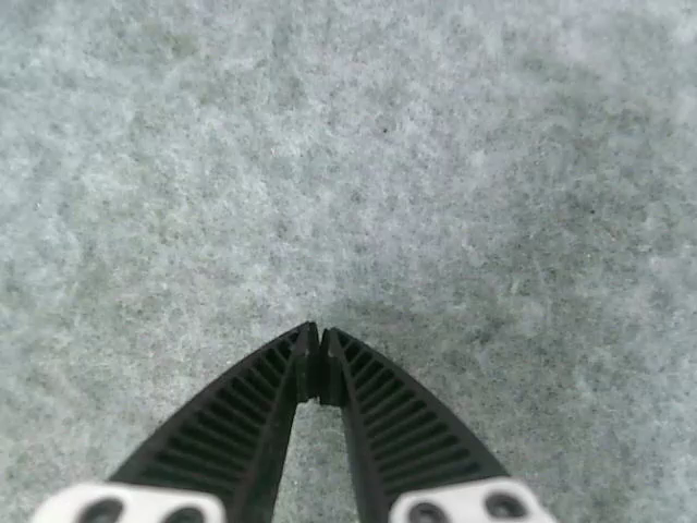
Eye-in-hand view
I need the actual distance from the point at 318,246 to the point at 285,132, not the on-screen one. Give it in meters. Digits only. 0.034
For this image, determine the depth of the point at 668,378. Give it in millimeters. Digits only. 144
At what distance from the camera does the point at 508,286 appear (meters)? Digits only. 0.143
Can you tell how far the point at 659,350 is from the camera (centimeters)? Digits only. 14.5
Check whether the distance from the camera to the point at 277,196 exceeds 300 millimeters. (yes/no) No
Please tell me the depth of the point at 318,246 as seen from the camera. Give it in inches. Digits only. 5.5
